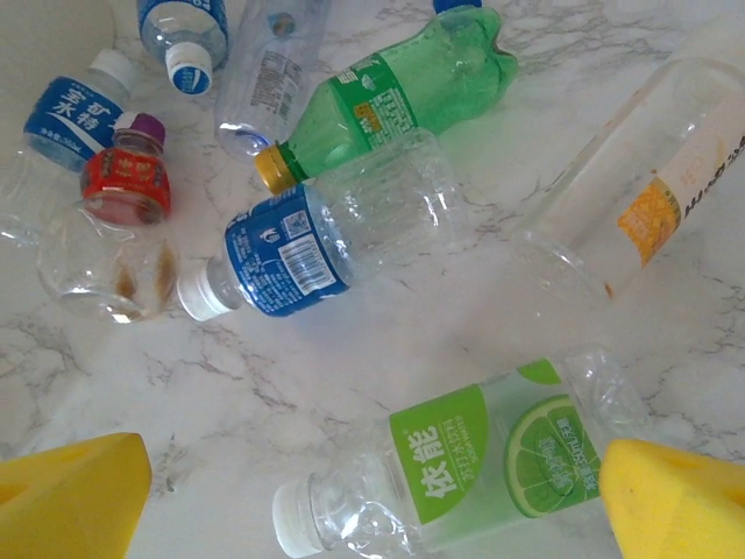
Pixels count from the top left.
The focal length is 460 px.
Operator: As a diptych made by cutting this image in two, which panel omits the lime-label bottle seen at 503,451, right or left?
(1) right
(2) left
Robot: 2
Operator: Sweeping upward from the bottom border of the picture, would the lime-label bottle seen at 503,451 be reached before the blue-labelled bottle seen at 68,127?
(1) no
(2) yes
Robot: 2
Operator: If a second camera were placed far out along the first camera's view direction, facing back at it, which object would it see as closer, the blue-labelled bottle seen at 68,127 or the lime-label bottle seen at 503,451?
(1) the lime-label bottle
(2) the blue-labelled bottle
Robot: 2
Operator: Pushing the lime-label bottle seen at 503,451 from its right side in the image, would it travel toward the edge or the middle of the photo?
(1) the middle
(2) the edge
Robot: 1
Operator: To push the blue-labelled bottle seen at 68,127 off the nearer of the photo's left and right edges, which side of it do I poke, right or left?
(1) right
(2) left
Robot: 1
